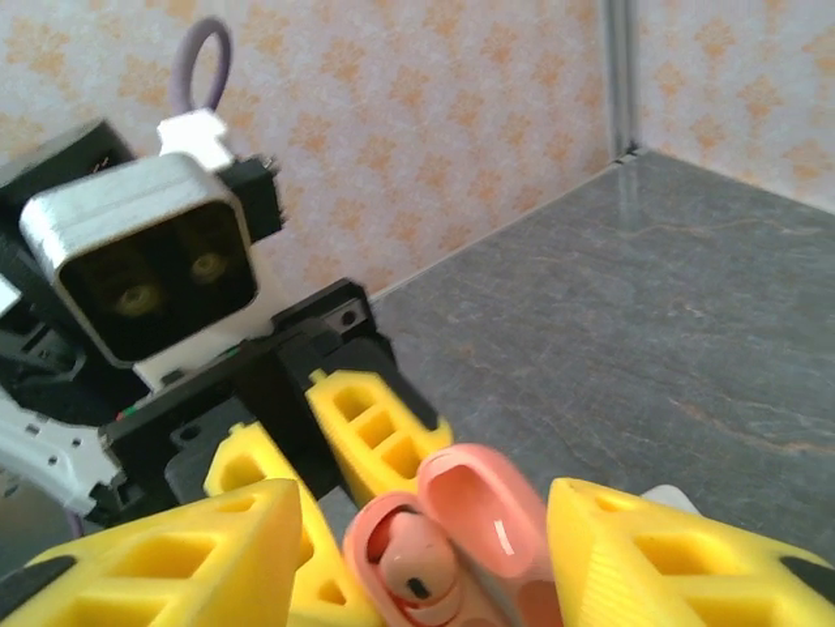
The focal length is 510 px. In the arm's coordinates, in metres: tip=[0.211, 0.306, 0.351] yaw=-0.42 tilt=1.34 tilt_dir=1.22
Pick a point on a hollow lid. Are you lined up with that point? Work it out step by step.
Hollow lid: pixel (495, 524)
Spot straight below the gripper: (444, 535)
Gap right in the picture ≈ 0.010 m
Gap up in the picture ≈ 0.001 m
Picture right, in the arm's axes = (cos(yaw), sin(yaw)) = (cos(-0.42), sin(-0.42)) = (0.913, -0.408)
Picture up, in the arm's axes = (-sin(yaw), cos(yaw)) = (0.408, 0.913)
Move = gap right × picture right + gap up × picture up = 0.010 × (0.913, -0.408) + 0.001 × (0.408, 0.913) = (0.010, -0.003) m
New position = tip + move = (0.211, 0.306) + (0.010, -0.003) = (0.221, 0.303) m
Distance to move = √(0.010² + (-0.003)²) = 0.010 m
Lined up (within 0.02 m)? 0.010 < 0.02, so yes
